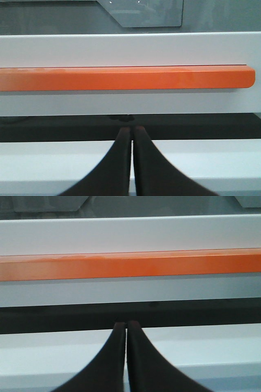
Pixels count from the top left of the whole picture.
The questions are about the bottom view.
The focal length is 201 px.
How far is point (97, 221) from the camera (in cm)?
21.0
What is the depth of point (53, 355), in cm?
23.1
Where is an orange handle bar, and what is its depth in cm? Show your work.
Position in the image: (130, 265)
Endpoints: (130, 252), (130, 276)
Size in pixels = 276 - 252 = 24 px
True size ~ 2.7 cm
Distance = focal length * true size / size in pixels = 201 * 2.7 / 24 = 22.6 cm
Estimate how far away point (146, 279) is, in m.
0.23
